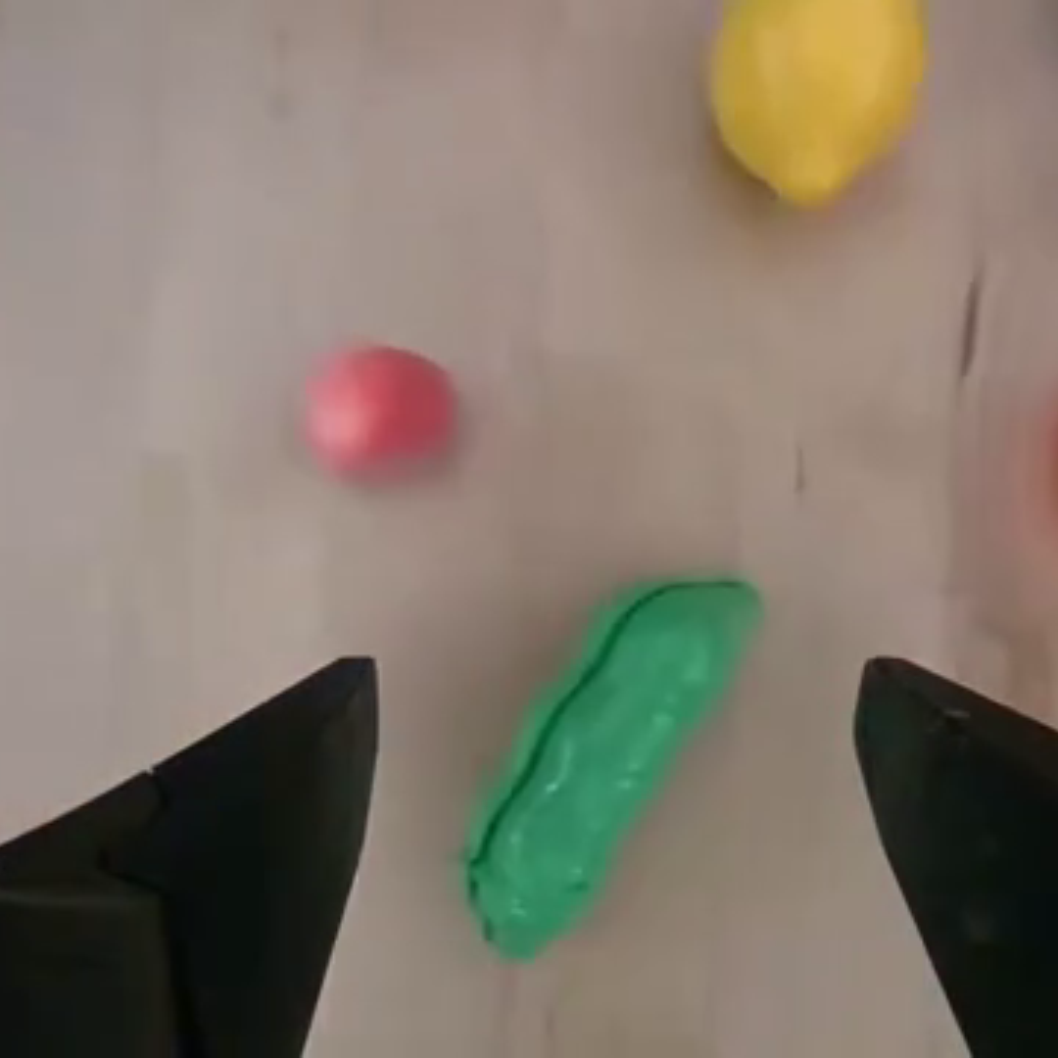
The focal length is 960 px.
Does the green pepper at pixel (612, 718) surpass 7 centimeters in width? Reply YES or NO. -> NO
Give the depth of the green pepper at pixel (612, 718) relative to the camera. In centimeters, please. -> 18.7
Please, the length of the green pepper at pixel (612, 718)? In centimeters, please. -> 8.3
Depth estimate for the lemon, please. In centimeters, please. -> 18.3
